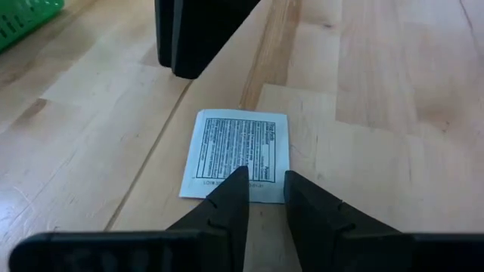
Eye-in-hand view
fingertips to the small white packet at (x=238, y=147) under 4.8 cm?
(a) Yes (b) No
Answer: a
